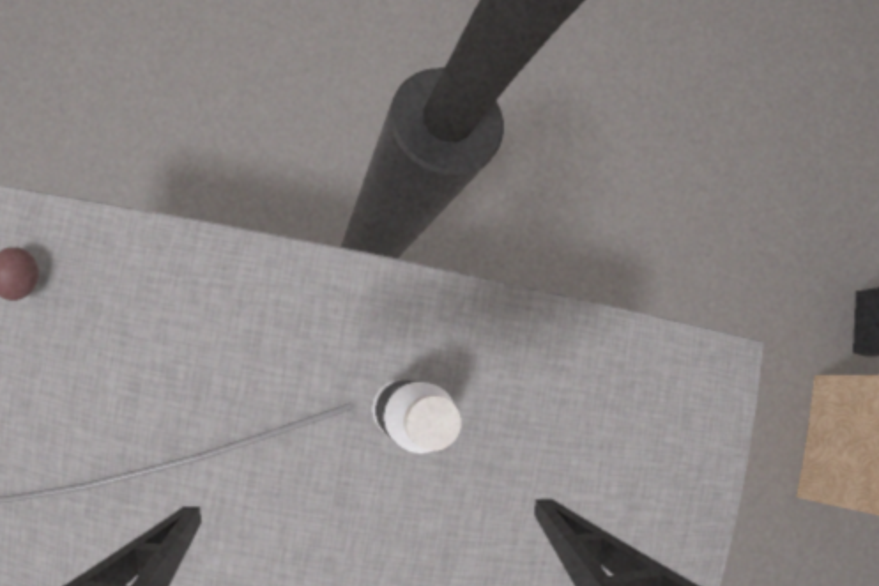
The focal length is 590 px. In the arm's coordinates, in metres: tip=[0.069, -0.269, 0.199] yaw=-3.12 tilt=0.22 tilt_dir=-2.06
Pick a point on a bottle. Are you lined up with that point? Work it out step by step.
Bottle: at (416, 415)
Going straight down, the gripper lands at: (327, 423)
Error right in the image: about 0.043 m
Error up in the image: about 0.014 m
Image right, in the arm's axes = (cos(yaw), sin(yaw)) = (cos(-3.12), sin(-3.12)) = (-1.000, -0.022)
Image up, in the arm's axes = (-sin(yaw), cos(yaw)) = (0.022, -1.000)
Move = error right * image right + error up * image up = 0.043 * (-1.000, -0.022) + 0.014 * (0.022, -1.000) = (-0.043, -0.015) m
Goal = tip + move = (0.069, -0.269) + (-0.043, -0.015) = (0.026, -0.284) m
Distance to move = sqrt((-0.043)^2 + (-0.015)^2) = 0.046 m
Lined up (within 0.02 m)? 0.046 >= 0.02, so no
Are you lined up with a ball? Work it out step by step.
Ball: at (13, 273)
Going straight down, the gripper lands at: (327, 423)
Error right in the image: about -0.224 m
Error up in the image: about 0.107 m
Image right, in the arm's axes = (cos(yaw), sin(yaw)) = (cos(-3.12), sin(-3.12)) = (-1.000, -0.022)
Image up, in the arm's axes = (-sin(yaw), cos(yaw)) = (0.022, -1.000)
Move = error right * image right + error up * image up = -0.224 * (-1.000, -0.022) + 0.107 * (0.022, -1.000) = (0.226, -0.102) m
Goal = tip + move = (0.069, -0.269) + (0.226, -0.102) = (0.295, -0.371) m
Distance to move = sqrt(0.226^2 + (-0.102)^2) = 0.248 m
Lined up (within 0.02 m)? 0.248 >= 0.02, so no
